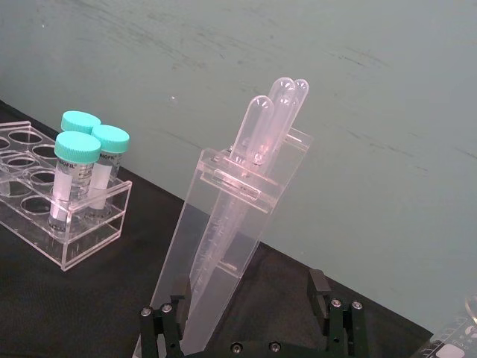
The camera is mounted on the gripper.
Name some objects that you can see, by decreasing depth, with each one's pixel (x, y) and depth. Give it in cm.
1. vial with teal cap: [71, 120]; 27.3 cm
2. vial with teal cap: [114, 141]; 26.7 cm
3. vial with teal cap: [76, 152]; 23.4 cm
4. clear acrylic pipette holder: [221, 191]; 15.0 cm

